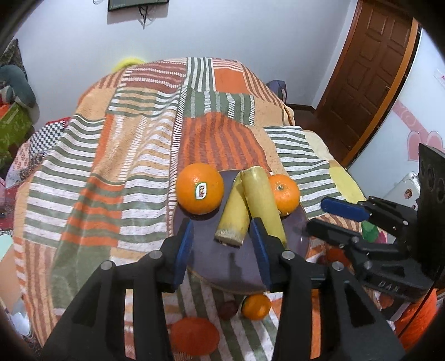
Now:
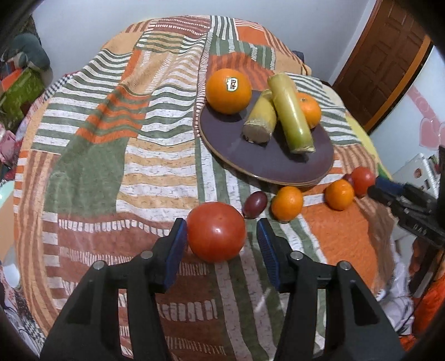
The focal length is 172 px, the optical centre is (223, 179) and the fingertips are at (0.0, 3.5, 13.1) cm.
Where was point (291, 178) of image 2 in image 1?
[262, 283]
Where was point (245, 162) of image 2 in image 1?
[218, 271]
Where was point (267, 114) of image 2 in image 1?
[238, 221]
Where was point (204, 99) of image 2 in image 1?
[176, 199]
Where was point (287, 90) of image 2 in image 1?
[260, 190]
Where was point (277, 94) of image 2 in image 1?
[249, 196]
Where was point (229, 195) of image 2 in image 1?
[205, 303]
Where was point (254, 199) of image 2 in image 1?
[228, 307]
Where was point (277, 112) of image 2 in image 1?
[250, 212]
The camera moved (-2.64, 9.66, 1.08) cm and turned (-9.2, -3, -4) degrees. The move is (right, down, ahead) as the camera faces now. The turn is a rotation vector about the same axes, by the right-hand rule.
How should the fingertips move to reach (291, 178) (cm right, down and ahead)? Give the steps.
In image 1: (262, 283)
Lens distortion: too large to triangulate
Depth by eye ~ 17.3 cm
Right of the camera ~ 7.3 cm
Down from the camera ~ -0.1 cm
Offset = (right, down, depth) - fingertips = (7.3, -0.1, 17.3) - (0.0, 3.5, 13.1) = (7.3, -3.6, 4.2) cm
Between the fingers? no
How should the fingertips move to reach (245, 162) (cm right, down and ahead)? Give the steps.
In image 1: (218, 271)
Lens distortion: too large to triangulate
Depth by eye ~ 18.1 cm
Right of the camera = (x - centre x) * depth / focal length = (245 - 223) * 18.1 / 172 = 2.3 cm
Down from the camera = (y - centre y) * depth / focal length = (162 - 179) * 18.1 / 172 = -1.8 cm
Offset = (right, down, depth) - fingertips = (2.3, -1.8, 18.1) - (0.0, 3.5, 13.1) = (2.3, -5.3, 5.0) cm
Between the fingers? no
